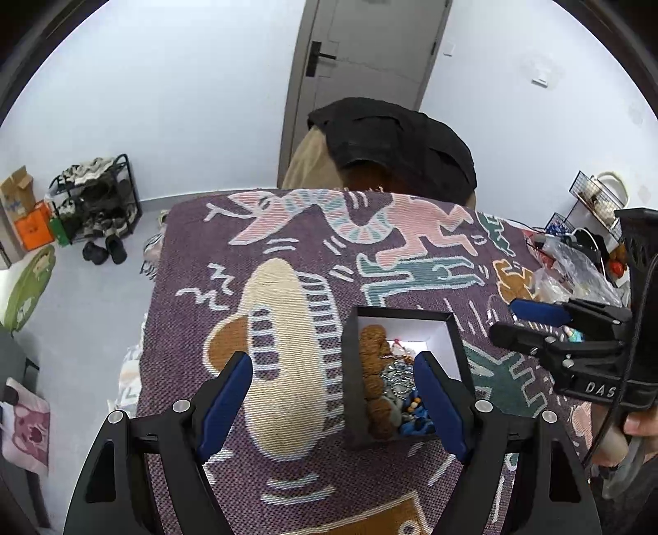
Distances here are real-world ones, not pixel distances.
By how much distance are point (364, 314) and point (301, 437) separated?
4.78 inches

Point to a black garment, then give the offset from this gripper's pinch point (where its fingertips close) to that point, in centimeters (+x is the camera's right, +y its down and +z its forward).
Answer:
(395,140), offset (15.7, -38.8, 39.8)

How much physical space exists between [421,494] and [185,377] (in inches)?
9.44

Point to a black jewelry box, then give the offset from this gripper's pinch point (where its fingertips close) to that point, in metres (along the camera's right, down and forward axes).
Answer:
[352,371], offset (0.017, 0.034, 0.066)

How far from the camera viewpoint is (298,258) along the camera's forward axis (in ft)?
1.054

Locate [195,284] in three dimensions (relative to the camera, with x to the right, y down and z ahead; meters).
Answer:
(-0.154, -0.002, 0.259)

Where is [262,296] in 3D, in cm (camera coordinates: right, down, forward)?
(-7.5, 1.1, 27.1)

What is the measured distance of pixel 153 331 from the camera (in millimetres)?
205

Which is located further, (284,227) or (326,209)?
(326,209)

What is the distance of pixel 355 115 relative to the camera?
0.505 metres

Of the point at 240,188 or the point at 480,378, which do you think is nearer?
the point at 480,378

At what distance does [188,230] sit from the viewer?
30.4 centimetres

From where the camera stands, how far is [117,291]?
0.985 m

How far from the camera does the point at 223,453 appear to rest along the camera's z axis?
16.1 centimetres

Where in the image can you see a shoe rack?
(97, 198)

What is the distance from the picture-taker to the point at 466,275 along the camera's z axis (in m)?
0.369

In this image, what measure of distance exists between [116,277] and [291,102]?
141.6cm

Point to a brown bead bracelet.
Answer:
(374,371)

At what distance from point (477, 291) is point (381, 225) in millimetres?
189

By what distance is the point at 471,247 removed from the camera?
16.95 inches

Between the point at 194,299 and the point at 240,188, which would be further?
the point at 240,188
